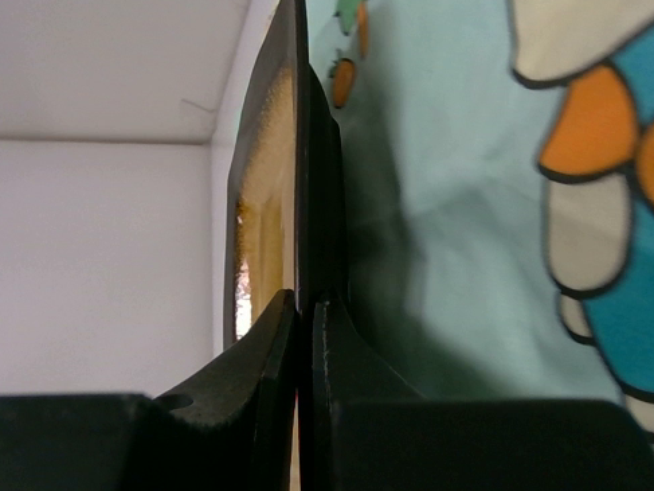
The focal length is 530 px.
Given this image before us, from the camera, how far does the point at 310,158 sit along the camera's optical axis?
144 mm

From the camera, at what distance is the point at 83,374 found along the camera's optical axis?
682 millimetres

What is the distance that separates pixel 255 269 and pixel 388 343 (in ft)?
0.410

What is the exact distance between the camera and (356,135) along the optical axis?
196 mm

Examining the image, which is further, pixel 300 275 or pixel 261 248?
pixel 261 248

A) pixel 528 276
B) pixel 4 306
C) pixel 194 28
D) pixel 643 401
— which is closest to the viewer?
pixel 643 401

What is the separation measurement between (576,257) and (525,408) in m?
0.066

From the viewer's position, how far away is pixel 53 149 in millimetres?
711

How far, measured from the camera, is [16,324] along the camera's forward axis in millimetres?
669

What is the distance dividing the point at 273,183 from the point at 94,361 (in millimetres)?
552

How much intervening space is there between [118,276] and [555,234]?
0.695 metres

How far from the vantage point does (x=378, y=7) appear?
0.578 ft

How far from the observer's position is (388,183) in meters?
0.168

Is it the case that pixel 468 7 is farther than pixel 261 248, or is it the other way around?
pixel 261 248

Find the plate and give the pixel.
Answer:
(285, 123)

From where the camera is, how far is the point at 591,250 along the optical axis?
0.289 ft

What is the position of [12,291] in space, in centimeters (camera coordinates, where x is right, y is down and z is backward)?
(-40.1, 5.8, -67.3)

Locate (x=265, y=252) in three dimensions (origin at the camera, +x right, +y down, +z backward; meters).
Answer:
(-0.031, 0.003, -0.264)
